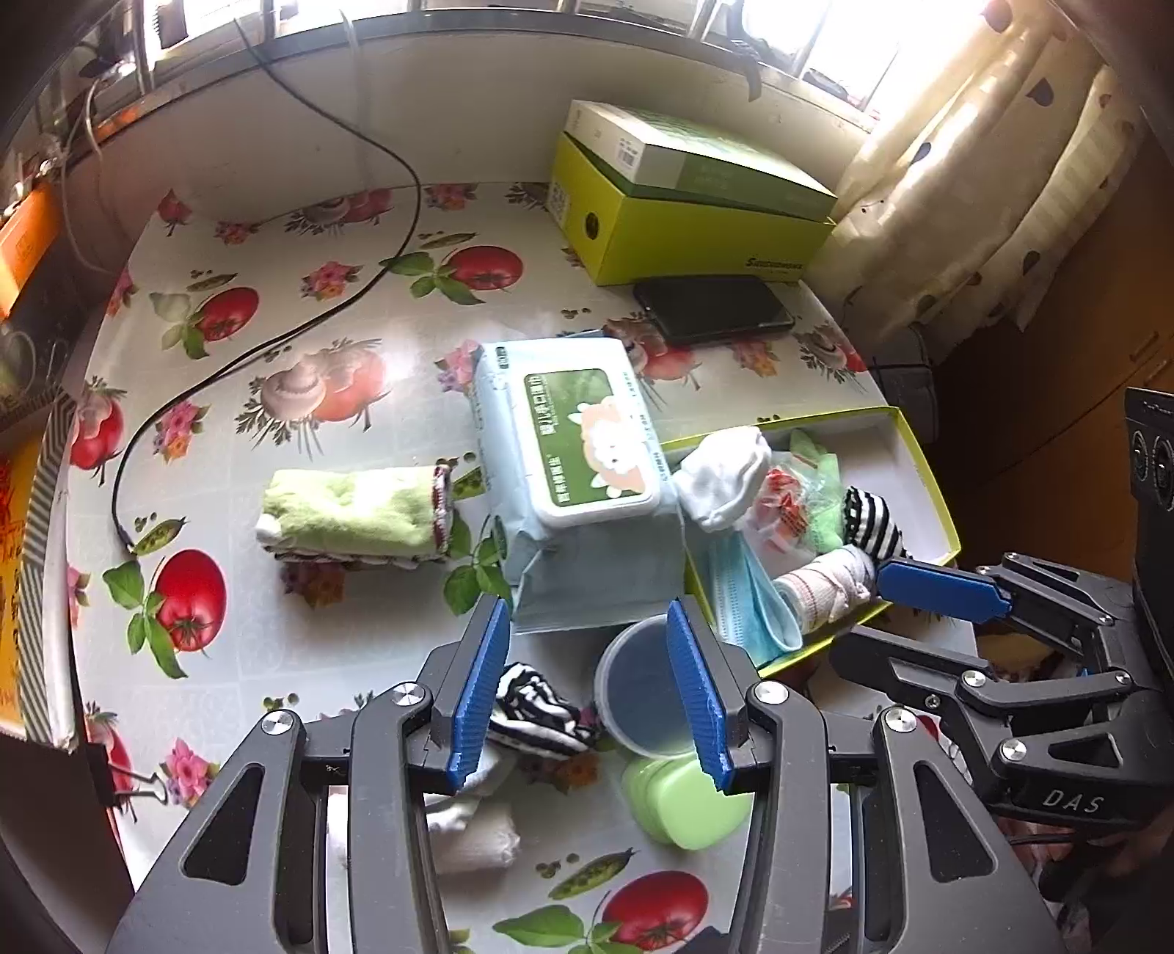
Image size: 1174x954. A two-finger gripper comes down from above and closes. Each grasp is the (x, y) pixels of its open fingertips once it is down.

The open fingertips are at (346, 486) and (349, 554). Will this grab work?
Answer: No

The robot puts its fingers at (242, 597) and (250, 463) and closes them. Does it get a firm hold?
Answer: No

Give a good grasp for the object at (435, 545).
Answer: [[352, 581], [360, 465]]

